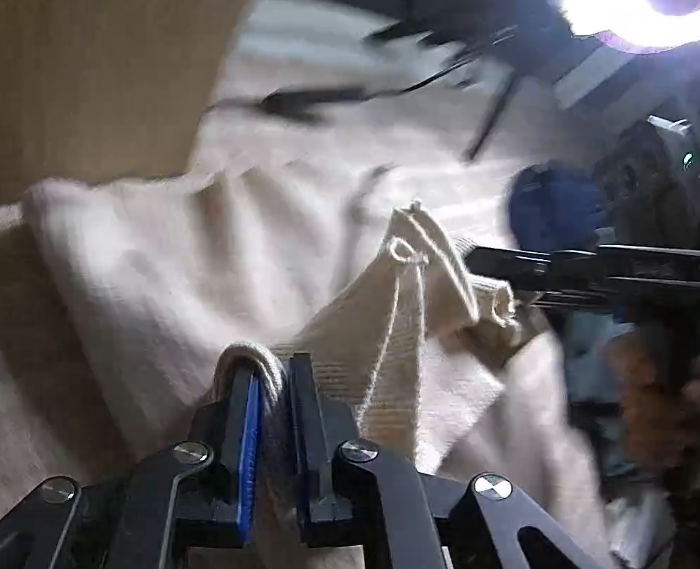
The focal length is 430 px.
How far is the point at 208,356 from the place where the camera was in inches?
5.99

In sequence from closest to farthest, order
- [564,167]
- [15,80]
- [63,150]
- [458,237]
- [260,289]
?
[15,80], [63,150], [260,289], [458,237], [564,167]

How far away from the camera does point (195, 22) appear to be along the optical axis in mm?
130

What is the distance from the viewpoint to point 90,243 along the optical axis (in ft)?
0.489

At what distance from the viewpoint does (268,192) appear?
0.759 feet

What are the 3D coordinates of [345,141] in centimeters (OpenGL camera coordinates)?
(-0.1, 9.9, -29.0)

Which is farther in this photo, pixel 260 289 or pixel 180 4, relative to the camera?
pixel 260 289

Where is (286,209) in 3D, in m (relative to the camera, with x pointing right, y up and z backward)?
(-0.035, 0.041, -0.234)

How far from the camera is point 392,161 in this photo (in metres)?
0.313

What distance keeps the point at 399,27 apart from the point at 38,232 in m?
0.392

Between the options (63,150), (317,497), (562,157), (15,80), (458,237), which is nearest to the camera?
(317,497)

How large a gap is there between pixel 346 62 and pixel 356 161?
0.118m

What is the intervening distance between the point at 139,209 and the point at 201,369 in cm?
8.5

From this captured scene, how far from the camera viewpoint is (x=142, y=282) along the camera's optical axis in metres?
0.158

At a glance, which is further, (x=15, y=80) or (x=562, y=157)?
(x=562, y=157)

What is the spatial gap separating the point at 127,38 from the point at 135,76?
0.018 metres

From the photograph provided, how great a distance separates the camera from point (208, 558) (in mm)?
141

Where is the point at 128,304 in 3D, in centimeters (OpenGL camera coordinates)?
(-8.3, -0.9, -14.7)

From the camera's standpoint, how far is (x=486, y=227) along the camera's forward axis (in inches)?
14.17

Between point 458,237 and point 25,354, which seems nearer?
point 25,354

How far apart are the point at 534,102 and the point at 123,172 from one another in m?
0.713

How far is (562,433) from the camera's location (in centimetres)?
32.7

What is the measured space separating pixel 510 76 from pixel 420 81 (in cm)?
9.4
